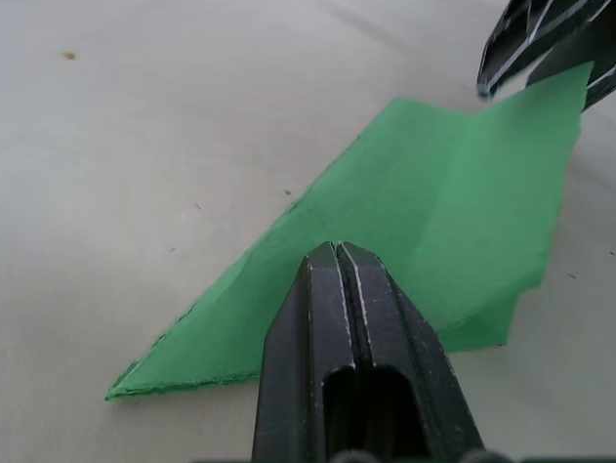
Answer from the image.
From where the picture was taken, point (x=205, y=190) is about 11.6 centimeters away.
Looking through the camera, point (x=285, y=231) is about 11.0 centimeters away.
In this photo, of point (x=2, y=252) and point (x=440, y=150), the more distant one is point (x=440, y=150).
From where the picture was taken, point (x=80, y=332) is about 8.6 centimeters away.
